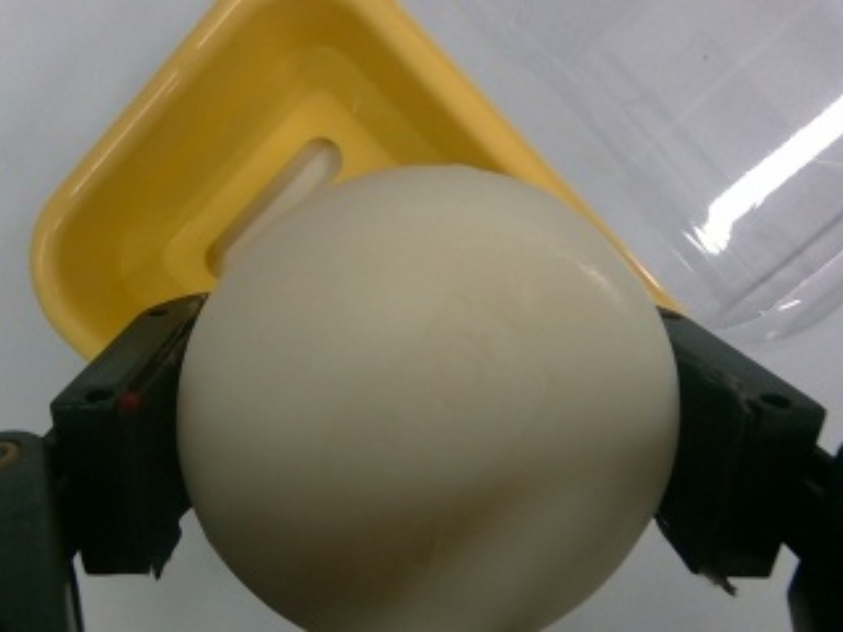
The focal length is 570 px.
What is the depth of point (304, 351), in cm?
6.9
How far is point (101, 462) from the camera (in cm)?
6.8
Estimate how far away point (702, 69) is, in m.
0.132
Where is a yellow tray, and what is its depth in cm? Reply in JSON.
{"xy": [122, 198], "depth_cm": 11.9}
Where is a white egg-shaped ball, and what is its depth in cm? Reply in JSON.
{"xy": [428, 396], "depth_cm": 6.8}
